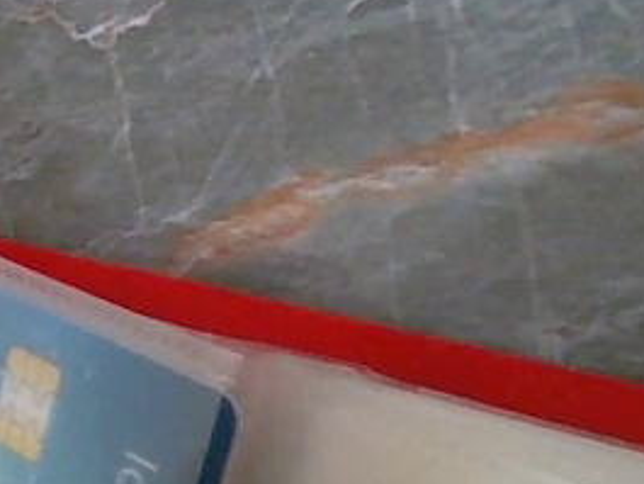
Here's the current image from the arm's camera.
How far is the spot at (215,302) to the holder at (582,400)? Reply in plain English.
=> That's roughly 3.9 cm.
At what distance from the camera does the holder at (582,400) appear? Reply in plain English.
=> 8.7 cm or so.
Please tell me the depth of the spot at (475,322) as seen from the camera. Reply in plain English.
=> Roughly 9.4 cm.
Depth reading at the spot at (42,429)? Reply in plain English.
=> 10.2 cm.
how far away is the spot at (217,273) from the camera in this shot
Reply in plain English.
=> Estimated at 10.6 cm.
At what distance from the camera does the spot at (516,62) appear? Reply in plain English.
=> I'd estimate 9.6 cm.
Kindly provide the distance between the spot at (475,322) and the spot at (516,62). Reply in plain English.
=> That's roughly 2.5 cm.
